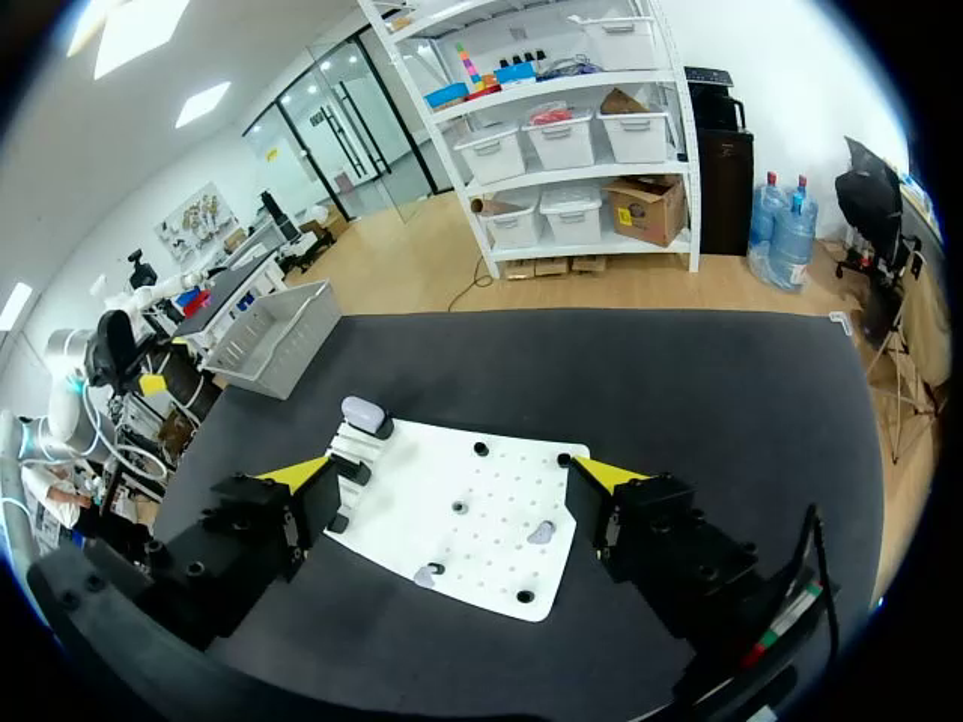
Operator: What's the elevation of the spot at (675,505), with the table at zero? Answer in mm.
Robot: 186
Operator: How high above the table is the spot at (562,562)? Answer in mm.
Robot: 0
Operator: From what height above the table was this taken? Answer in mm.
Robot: 269
